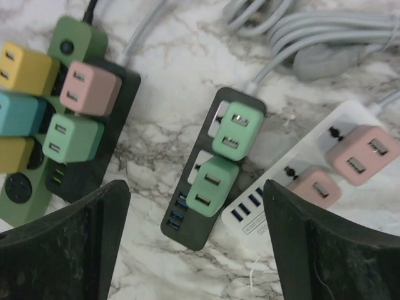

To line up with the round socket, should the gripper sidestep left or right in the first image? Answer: left
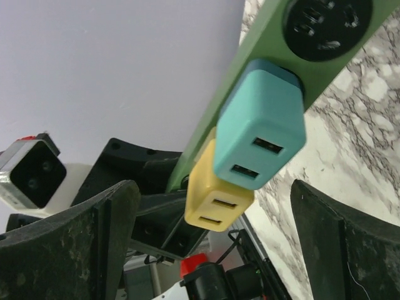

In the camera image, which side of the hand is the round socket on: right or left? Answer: right
